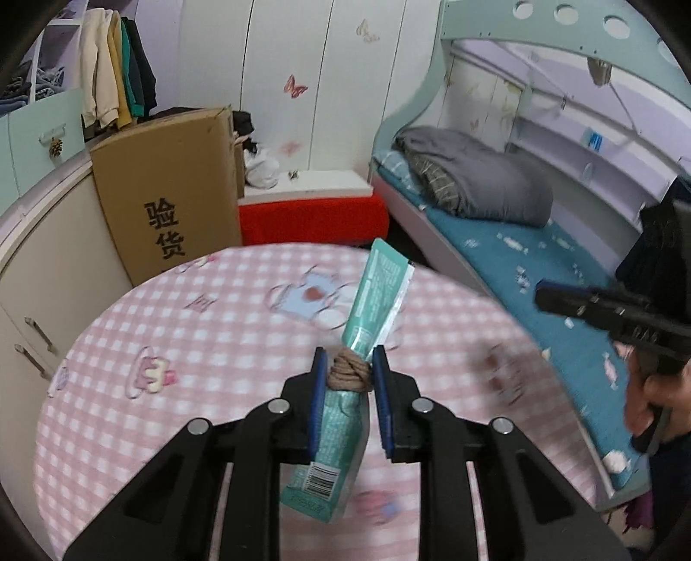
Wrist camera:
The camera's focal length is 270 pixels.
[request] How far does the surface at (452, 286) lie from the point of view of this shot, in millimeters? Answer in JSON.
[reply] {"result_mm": 308}
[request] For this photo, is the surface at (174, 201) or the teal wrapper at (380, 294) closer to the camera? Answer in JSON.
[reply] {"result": "teal wrapper at (380, 294)"}
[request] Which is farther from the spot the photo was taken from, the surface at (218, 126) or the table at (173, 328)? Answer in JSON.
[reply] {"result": "surface at (218, 126)"}
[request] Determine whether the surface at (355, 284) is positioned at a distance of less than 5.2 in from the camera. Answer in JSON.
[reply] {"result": false}
